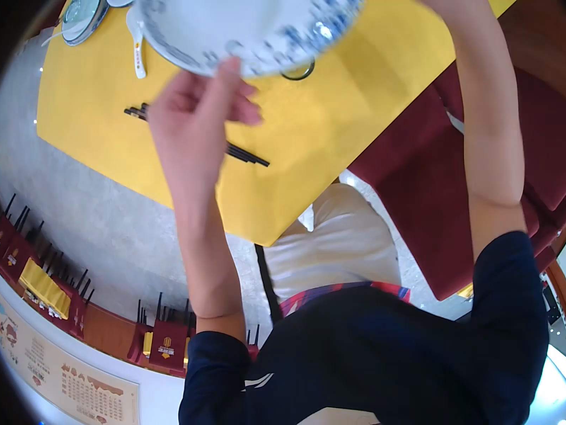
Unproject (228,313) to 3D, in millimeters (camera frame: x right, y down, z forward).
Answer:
(-86, 149, 294)

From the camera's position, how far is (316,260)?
0.507 m

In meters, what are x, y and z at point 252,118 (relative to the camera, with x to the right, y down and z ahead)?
(-0.027, -0.081, 0.174)

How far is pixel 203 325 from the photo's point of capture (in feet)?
0.945

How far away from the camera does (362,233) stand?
49.9cm

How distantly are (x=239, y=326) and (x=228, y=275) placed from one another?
3.54 inches

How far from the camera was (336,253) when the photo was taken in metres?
0.493

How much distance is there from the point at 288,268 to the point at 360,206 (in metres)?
0.255

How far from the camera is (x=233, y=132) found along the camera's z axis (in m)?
0.354

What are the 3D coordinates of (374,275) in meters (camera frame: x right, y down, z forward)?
(0.205, 0.143, 0.446)

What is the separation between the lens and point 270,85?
29.6cm

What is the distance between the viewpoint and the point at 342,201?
58.1 centimetres

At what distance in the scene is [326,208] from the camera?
0.596 metres

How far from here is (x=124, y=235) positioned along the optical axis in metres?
1.597
